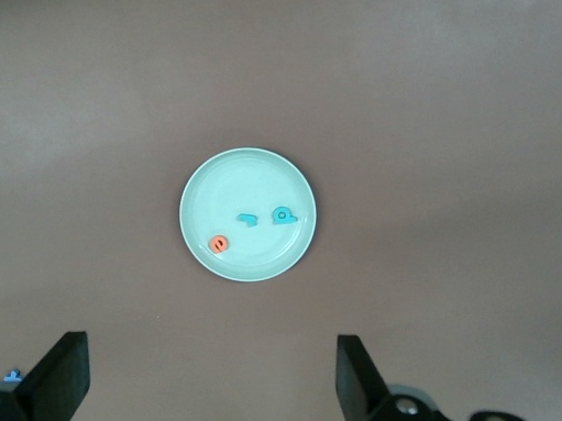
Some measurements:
the green plate seen at (248, 196) - width ... 19.9 centimeters
